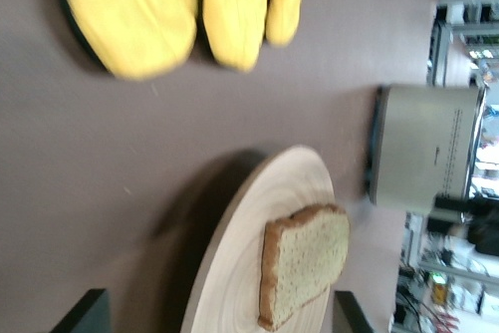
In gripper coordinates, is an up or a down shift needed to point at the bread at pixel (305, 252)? Down
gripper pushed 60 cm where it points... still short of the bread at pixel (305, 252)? No
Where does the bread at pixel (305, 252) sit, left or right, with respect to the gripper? Right
